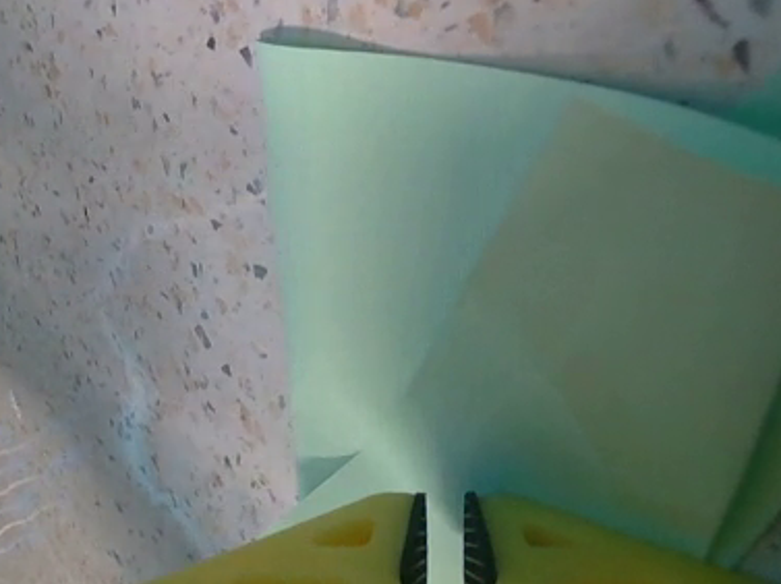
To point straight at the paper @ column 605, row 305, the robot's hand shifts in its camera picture up.
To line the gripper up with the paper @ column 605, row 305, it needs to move 1.4 cm to the right.
